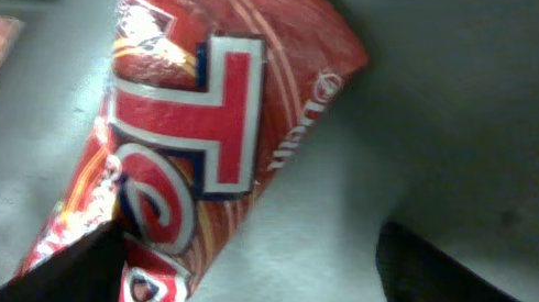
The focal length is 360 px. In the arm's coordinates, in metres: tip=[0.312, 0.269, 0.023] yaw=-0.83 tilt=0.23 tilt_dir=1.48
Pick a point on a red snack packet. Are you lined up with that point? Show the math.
Red snack packet: pixel (239, 53)
Spot straight below the gripper: (251, 225)
Offset right in the picture ≈ 0.001 m
Offset up in the picture ≈ 0.051 m
Picture right, in the arm's axes = (cos(yaw), sin(yaw)) = (cos(-0.83), sin(-0.83)) = (0.675, -0.738)
Picture up, in the arm's axes = (-sin(yaw), cos(yaw)) = (0.738, 0.675)
Move = offset right × picture right + offset up × picture up = 0.001 × (0.675, -0.738) + 0.051 × (0.738, 0.675) = (0.038, 0.034) m
New position = tip + move = (0.312, 0.269) + (0.038, 0.034) = (0.350, 0.303) m
Length of the move = √(0.038² + 0.034²) = 0.051 m
Lined up (within 0.02 m)? 0.051 ≥ 0.02, so no
